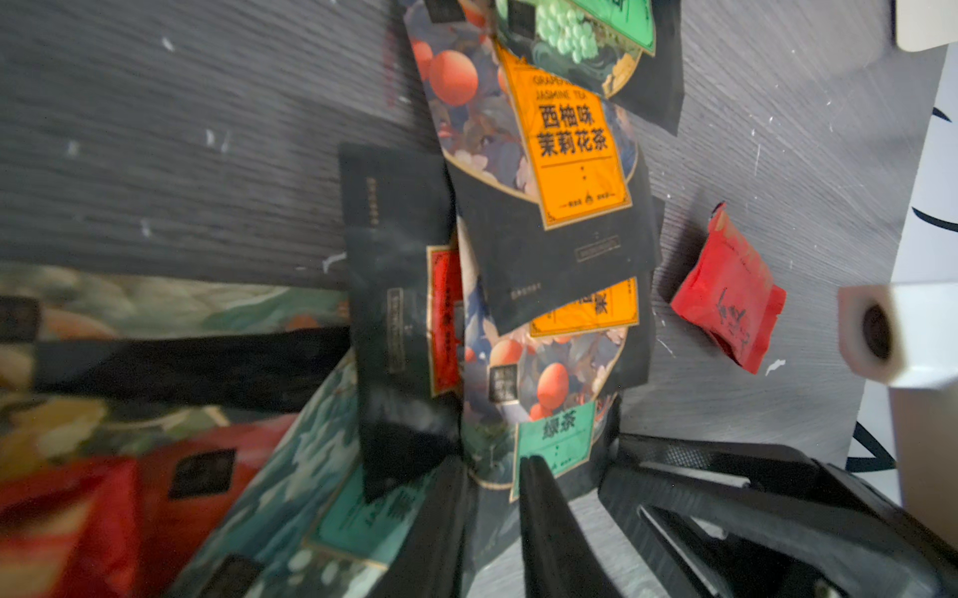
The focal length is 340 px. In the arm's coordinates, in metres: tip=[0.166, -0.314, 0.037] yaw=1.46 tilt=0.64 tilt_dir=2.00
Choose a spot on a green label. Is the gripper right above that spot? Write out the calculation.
Green label: pixel (557, 429)
Where the gripper would land: (483, 478)
Error right in the picture ≈ 0.027 m
Error up in the picture ≈ 0.006 m
Picture right, in the arm's axes = (cos(yaw), sin(yaw)) = (cos(1.46), sin(1.46)) = (0.111, 0.994)
Picture up, in the arm's axes = (-sin(yaw), cos(yaw)) = (-0.994, 0.111)
Move = error right * picture right + error up * picture up = 0.027 * (0.111, 0.994) + 0.006 * (-0.994, 0.111) = (-0.003, 0.028) m
Target = tip + move = (0.166, -0.314) + (-0.003, 0.028) = (0.163, -0.286) m
Distance to move = sqrt((-0.003)^2 + 0.028^2) = 0.028 m
Lined up (within 0.02 m)? 0.028 >= 0.02, so no
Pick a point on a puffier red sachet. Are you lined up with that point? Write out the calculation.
Puffier red sachet: pixel (732, 295)
Where the gripper would land: (483, 478)
Error right in the picture ≈ 0.157 m
Error up in the picture ≈ 0.034 m
Picture right, in the arm's axes = (cos(yaw), sin(yaw)) = (cos(1.46), sin(1.46)) = (0.111, 0.994)
Picture up, in the arm's axes = (-sin(yaw), cos(yaw)) = (-0.994, 0.111)
Move = error right * picture right + error up * picture up = 0.157 * (0.111, 0.994) + 0.034 * (-0.994, 0.111) = (-0.016, 0.160) m
Target = tip + move = (0.166, -0.314) + (-0.016, 0.160) = (0.150, -0.154) m
Distance to move = sqrt((-0.016)^2 + 0.160^2) = 0.161 m
Lined up (within 0.02 m)? 0.161 >= 0.02, so no
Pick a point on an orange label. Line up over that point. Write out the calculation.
Orange label: pixel (570, 140)
Where the gripper would land: (483, 478)
Error right in the picture ≈ 0.030 m
Error up in the picture ≈ 0.089 m
Picture right, in the arm's axes = (cos(yaw), sin(yaw)) = (cos(1.46), sin(1.46)) = (0.111, 0.994)
Picture up, in the arm's axes = (-sin(yaw), cos(yaw)) = (-0.994, 0.111)
Move = error right * picture right + error up * picture up = 0.030 * (0.111, 0.994) + 0.089 * (-0.994, 0.111) = (-0.085, 0.040) m
Target = tip + move = (0.166, -0.314) + (-0.085, 0.040) = (0.081, -0.274) m
Distance to move = sqrt((-0.085)^2 + 0.040^2) = 0.094 m
Lined up before moving (within 0.02 m)? 0.094 >= 0.02, so no
